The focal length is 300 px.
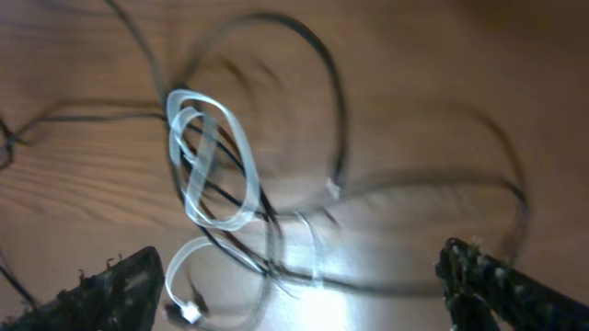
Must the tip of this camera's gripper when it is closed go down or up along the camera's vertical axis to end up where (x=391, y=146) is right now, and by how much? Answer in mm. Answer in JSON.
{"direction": "up", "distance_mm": 49}

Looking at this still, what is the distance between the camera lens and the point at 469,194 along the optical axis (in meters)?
0.225

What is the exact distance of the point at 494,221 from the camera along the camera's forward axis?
0.223 metres

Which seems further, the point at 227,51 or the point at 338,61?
the point at 227,51

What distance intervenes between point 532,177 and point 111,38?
381 mm

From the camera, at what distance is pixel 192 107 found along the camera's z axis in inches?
10.91

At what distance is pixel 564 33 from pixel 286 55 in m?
0.191

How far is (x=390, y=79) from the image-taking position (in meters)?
0.228

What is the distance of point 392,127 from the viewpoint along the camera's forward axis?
0.233m

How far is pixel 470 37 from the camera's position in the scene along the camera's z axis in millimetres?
209

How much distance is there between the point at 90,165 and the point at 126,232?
8.2 cm

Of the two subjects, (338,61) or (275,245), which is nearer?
(338,61)

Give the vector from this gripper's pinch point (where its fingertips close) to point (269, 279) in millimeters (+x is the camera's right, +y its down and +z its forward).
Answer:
(-21, 74, 189)

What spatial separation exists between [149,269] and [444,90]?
0.220 m

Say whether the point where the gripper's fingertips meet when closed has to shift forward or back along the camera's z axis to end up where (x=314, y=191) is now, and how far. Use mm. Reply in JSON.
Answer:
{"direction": "forward", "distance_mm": 164}

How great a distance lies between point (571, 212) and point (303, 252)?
0.663ft

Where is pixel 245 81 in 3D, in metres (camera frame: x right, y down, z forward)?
(-0.040, -0.072, 0.260)

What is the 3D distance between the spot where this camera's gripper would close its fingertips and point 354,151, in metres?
0.164

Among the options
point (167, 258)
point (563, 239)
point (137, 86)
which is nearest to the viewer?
point (563, 239)

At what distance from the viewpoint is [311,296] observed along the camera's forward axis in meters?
0.274

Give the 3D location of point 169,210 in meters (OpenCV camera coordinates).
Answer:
(-0.124, 0.047, 0.302)

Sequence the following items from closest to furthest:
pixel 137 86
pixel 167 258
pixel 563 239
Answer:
pixel 563 239
pixel 137 86
pixel 167 258

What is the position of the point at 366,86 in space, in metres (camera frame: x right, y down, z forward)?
(0.059, -0.061, 0.233)

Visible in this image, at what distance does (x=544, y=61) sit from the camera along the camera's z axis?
0.657 feet

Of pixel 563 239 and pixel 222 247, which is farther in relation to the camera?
pixel 222 247

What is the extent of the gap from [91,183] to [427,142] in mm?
340

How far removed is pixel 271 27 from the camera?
0.808 feet
